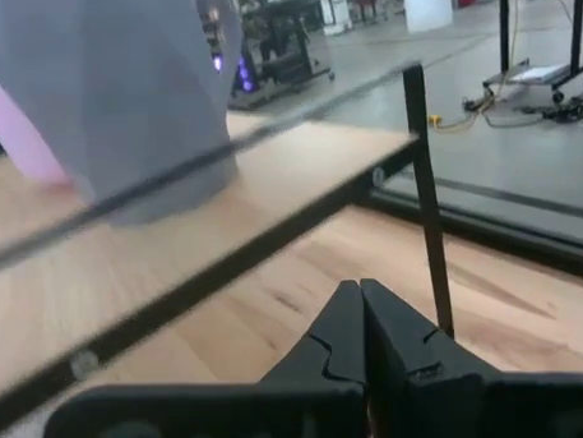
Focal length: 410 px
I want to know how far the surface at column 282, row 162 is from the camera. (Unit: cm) About 20.4 cm from the camera.
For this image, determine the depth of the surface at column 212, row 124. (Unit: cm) I'd say 18.2 cm.
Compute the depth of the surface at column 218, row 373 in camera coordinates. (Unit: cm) It's 29.8 cm away.
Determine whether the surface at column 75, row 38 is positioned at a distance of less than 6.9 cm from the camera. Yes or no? No.
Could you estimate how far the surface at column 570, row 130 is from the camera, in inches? That's 93.0 in.
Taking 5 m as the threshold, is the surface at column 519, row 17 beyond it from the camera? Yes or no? No.
